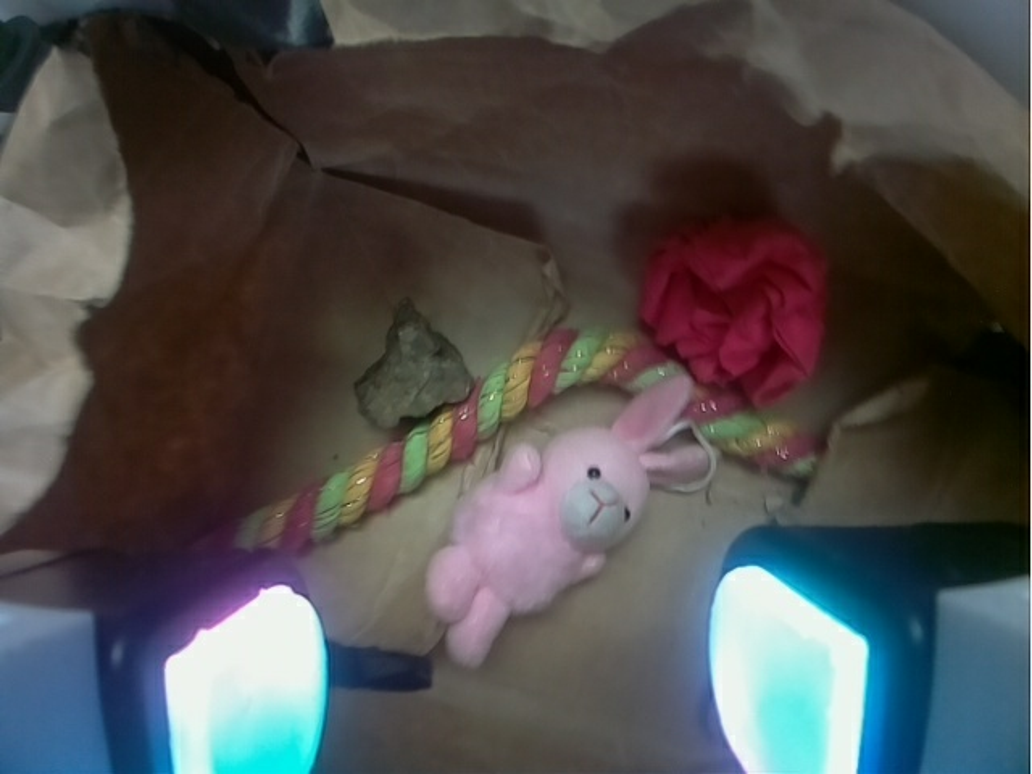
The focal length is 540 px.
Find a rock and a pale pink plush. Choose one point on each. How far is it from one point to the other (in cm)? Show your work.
Rock: at (421, 374), depth ≈ 16.4 cm
Pale pink plush: at (536, 531), depth ≈ 15.6 cm
Gap in the image plane ≈ 5.8 cm
Depth gap = 16.4 - 15.6 = 0.8 cm
Total distance = √(gap in the image plane² + depth gap²) = √(5.8² + 0.8²) = 5.9 cm
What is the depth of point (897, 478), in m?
0.175
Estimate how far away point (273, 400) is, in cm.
19.4
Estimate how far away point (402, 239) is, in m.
0.192
